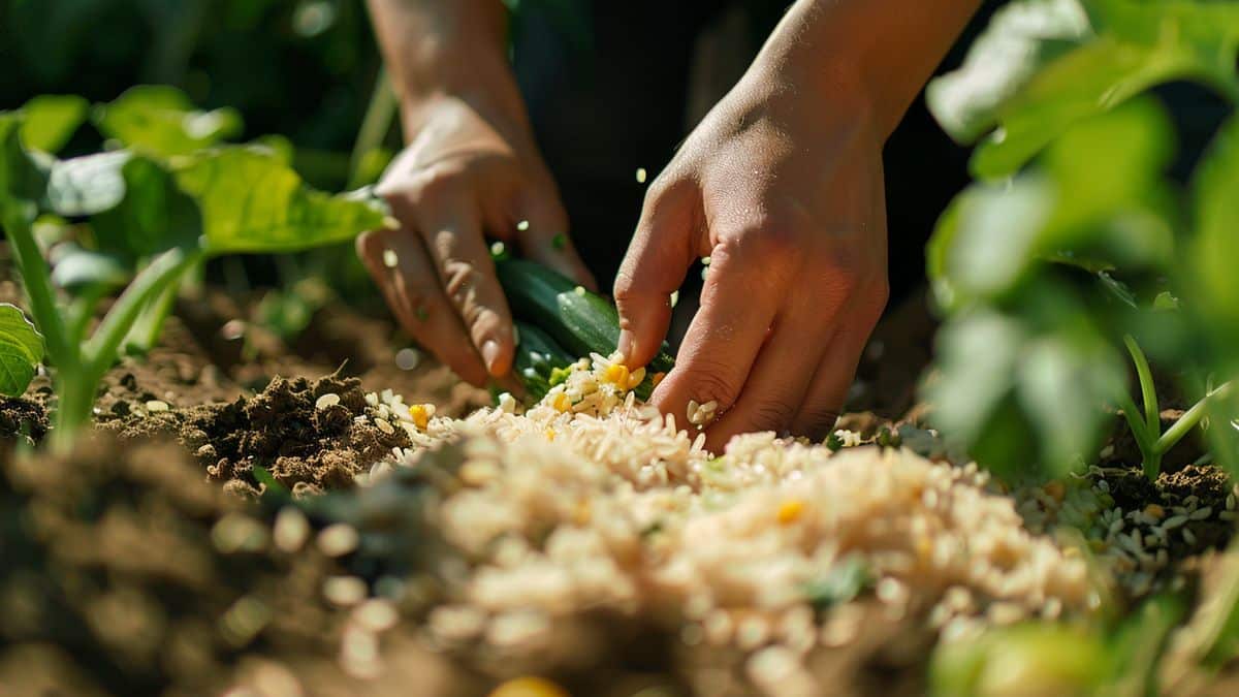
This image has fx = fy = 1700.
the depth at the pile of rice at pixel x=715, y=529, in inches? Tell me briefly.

Maybe 26.8 inches.

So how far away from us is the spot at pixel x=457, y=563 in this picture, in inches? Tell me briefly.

Estimated at 25.7 inches.

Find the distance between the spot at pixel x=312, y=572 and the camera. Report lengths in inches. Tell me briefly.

Depth: 26.0 inches.

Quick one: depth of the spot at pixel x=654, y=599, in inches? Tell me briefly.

I'd say 25.2 inches.

